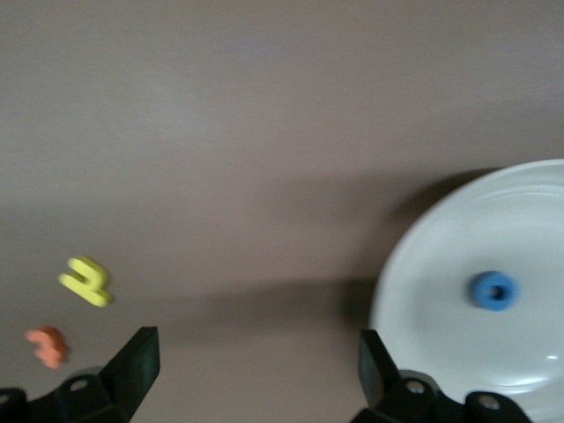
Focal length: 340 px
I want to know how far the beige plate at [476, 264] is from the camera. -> I'd say 218 mm.
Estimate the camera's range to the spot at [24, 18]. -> Maybe 216 mm.
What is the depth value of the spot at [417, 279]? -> It's roughly 218 mm from the lens.
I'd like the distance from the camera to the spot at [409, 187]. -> I'd say 218 mm.
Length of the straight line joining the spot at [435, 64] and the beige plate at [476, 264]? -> About 128 mm.
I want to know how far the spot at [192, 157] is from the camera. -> About 224 mm from the camera.
